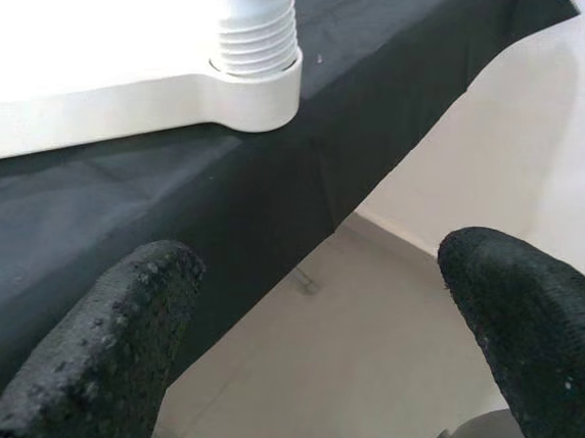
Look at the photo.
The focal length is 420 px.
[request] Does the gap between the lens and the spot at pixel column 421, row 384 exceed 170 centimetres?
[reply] No.
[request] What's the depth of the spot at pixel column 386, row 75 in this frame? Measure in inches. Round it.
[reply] The spot at pixel column 386, row 75 is at a depth of 14 inches.
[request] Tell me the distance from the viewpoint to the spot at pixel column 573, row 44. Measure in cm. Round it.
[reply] Seen from the camera, the spot at pixel column 573, row 44 lies at a depth of 52 centimetres.
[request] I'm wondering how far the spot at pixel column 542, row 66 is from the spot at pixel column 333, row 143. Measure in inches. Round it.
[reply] Measured in 3D, the distance from the spot at pixel column 333, row 143 to the spot at pixel column 542, row 66 is 16 inches.
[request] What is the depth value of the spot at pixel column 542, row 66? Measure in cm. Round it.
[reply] The spot at pixel column 542, row 66 lies at roughly 56 centimetres from the camera.
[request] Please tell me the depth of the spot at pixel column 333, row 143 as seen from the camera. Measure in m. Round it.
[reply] Along the camera's viewing axis, the spot at pixel column 333, row 143 is 0.33 metres out.
